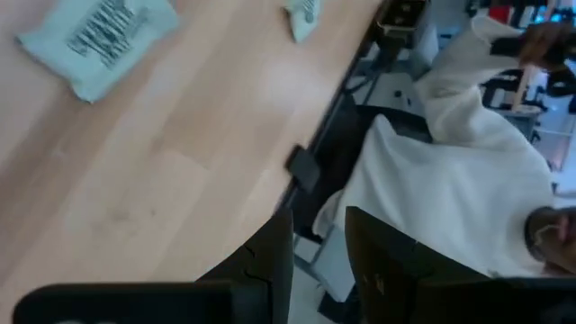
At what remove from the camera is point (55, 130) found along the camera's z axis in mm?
126

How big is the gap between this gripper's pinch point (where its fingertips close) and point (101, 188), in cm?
11.4

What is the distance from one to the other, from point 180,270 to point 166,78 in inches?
5.24

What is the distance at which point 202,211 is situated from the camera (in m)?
0.213

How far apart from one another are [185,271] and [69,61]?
153 mm

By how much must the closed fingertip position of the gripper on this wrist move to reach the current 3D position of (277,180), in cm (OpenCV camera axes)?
(-2.2, -0.4, 17.4)

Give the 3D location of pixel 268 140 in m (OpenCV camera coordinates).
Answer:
(-0.019, -0.021, 0.256)

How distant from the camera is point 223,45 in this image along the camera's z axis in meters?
0.189

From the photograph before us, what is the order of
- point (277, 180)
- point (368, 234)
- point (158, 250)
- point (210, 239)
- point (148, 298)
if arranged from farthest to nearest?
point (277, 180), point (210, 239), point (158, 250), point (368, 234), point (148, 298)

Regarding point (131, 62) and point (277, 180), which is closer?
point (131, 62)

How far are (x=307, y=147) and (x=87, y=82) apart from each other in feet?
0.710

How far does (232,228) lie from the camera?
0.807ft

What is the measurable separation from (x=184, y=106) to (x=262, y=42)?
0.082 m

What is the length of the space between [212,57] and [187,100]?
33 mm

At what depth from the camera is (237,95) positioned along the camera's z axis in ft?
0.694

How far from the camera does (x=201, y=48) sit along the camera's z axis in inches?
6.94

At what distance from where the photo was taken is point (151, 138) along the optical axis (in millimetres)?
164

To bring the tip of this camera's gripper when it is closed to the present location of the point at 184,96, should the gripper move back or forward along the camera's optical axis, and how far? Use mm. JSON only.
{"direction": "forward", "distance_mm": 66}

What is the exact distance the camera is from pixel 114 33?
135 mm

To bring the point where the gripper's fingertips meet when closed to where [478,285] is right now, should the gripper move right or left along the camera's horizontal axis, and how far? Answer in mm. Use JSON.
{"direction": "right", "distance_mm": 16}

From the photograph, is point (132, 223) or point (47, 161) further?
point (132, 223)

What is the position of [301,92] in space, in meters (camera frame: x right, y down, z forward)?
(0.011, -0.070, 0.281)

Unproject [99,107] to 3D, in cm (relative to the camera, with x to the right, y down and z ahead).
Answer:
(-9.1, -2.8, 13.8)

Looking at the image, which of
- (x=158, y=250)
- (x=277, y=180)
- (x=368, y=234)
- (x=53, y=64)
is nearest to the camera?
(x=368, y=234)

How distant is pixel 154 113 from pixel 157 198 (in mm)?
52

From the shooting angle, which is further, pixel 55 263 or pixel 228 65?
pixel 228 65

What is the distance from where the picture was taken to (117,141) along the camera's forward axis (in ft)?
0.490
